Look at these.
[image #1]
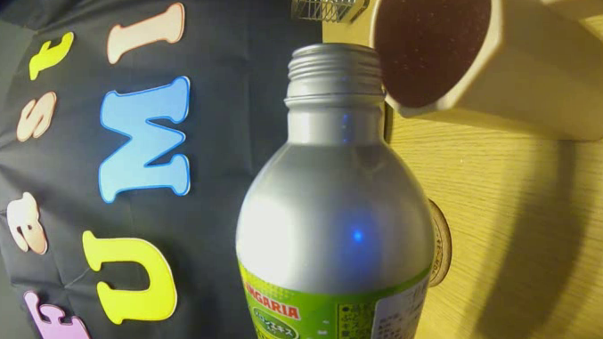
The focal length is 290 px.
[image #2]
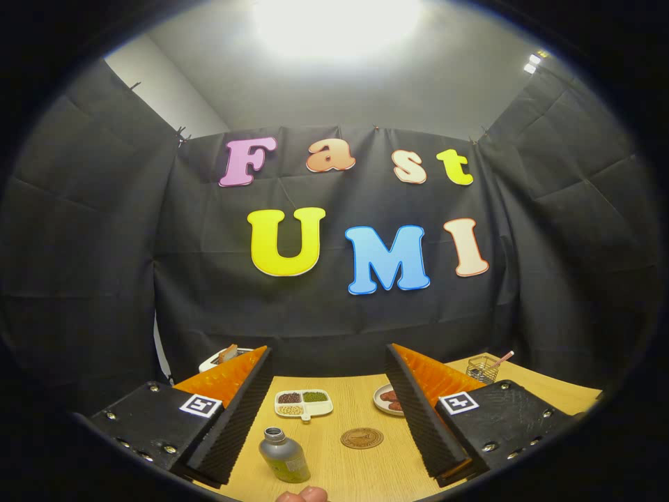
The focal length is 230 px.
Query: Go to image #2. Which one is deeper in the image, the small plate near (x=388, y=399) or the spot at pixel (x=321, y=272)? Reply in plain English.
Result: Of the pair the spot at pixel (x=321, y=272) and the small plate near (x=388, y=399), the one farther out is the spot at pixel (x=321, y=272).
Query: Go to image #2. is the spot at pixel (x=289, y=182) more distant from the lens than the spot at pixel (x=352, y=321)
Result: Yep.
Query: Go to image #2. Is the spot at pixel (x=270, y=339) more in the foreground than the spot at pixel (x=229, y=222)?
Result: Yep.
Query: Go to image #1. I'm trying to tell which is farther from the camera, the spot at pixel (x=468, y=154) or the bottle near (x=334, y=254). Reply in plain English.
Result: Checking the spot at pixel (x=468, y=154) against the bottle near (x=334, y=254), the farther from the camera turns out to be the spot at pixel (x=468, y=154).
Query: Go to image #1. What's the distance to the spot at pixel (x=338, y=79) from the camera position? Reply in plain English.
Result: From the lens, the spot at pixel (x=338, y=79) is about 7.5 cm away.
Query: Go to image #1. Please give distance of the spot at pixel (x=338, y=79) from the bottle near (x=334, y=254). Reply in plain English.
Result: Between the spot at pixel (x=338, y=79) and the bottle near (x=334, y=254), the distance is 5.2 cm.
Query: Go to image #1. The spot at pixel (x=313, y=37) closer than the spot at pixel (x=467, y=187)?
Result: Nope.
